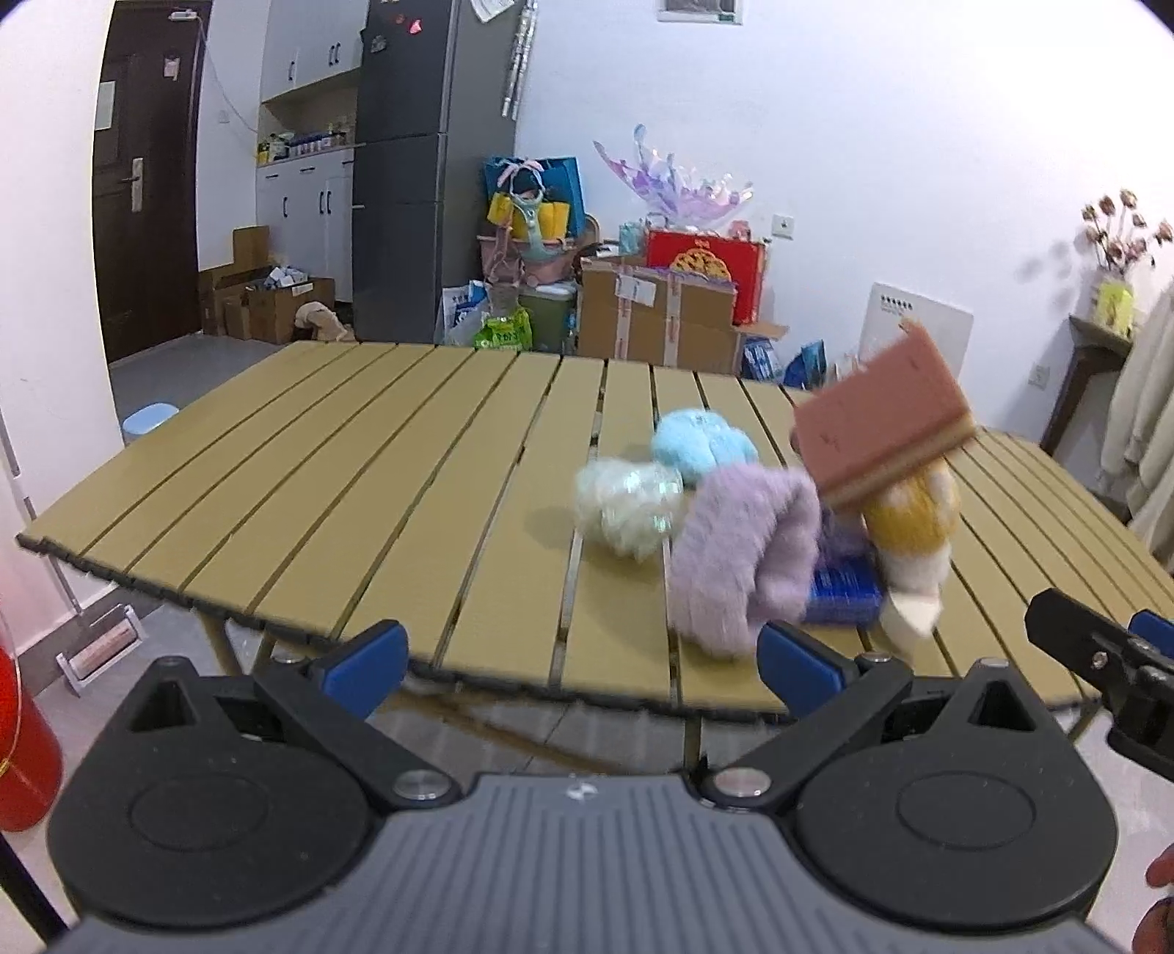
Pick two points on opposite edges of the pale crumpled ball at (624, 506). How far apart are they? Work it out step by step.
Physical size ≈ 5.7 cm
Opposite edges: (612, 550), (638, 462)
Size in pixels = √((638 − 612)² + (550 − 462)²) = 92 px
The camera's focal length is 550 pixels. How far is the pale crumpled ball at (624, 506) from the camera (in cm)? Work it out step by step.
Depth = focal length × physical size ÷ size in pixels = 550 × 5.7 ÷ 92 = 34.1 cm
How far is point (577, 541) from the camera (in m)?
0.365
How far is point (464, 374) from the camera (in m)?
0.647
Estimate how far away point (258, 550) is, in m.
0.318
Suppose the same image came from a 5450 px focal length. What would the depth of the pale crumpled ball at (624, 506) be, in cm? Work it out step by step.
Depth = focal length × physical size ÷ size in pixels = 5450 × 5.7 ÷ 92 = 337.7 cm
